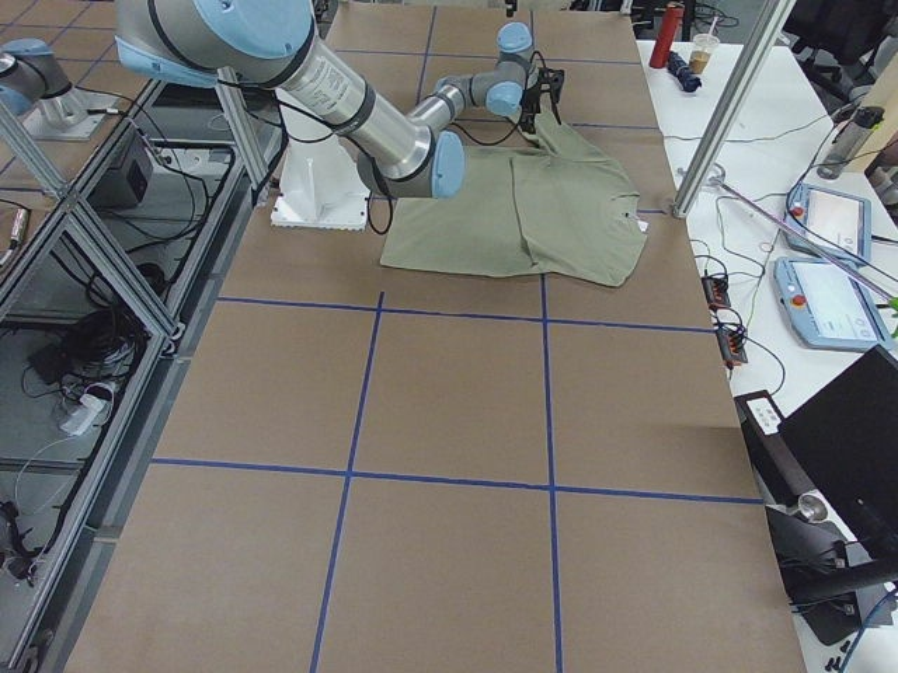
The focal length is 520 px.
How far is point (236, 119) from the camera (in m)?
1.273
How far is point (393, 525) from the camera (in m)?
0.965
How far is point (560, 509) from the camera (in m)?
0.980
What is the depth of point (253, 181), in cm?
141.8
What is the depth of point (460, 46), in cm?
197.8
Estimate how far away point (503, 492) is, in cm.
100.1
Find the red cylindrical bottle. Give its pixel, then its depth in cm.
(668, 31), 195.8 cm
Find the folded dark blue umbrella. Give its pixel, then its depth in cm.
(678, 66), 203.1 cm
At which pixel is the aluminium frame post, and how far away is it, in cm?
(769, 24), 102.3 cm
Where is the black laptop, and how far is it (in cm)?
(835, 453), 89.6 cm
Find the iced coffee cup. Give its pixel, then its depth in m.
(700, 51), 2.036 m
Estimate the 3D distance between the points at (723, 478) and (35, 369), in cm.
231.0
